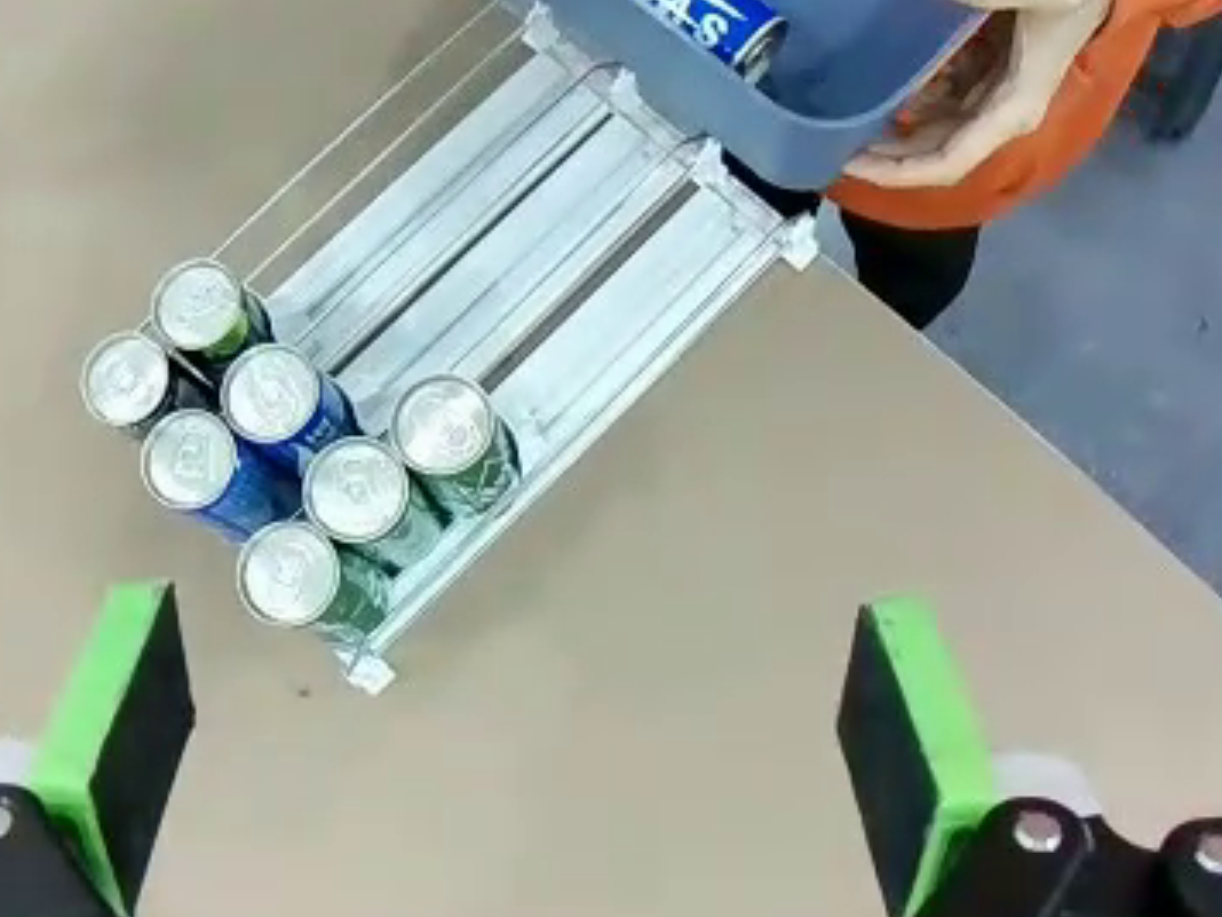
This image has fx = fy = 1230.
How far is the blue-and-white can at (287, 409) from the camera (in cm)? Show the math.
Real size: about 6.2 cm
Opposite edges: (237, 359), (322, 444)
Size in pixels = sqrt((322 - 237)^2 + (444 - 359)^2) = 120 px
Depth = focal length * real size / size in pixels = 1230 * 6.2 / 120 = 63.5 cm
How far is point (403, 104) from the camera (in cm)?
82.4
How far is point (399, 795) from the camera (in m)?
0.670
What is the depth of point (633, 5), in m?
0.510
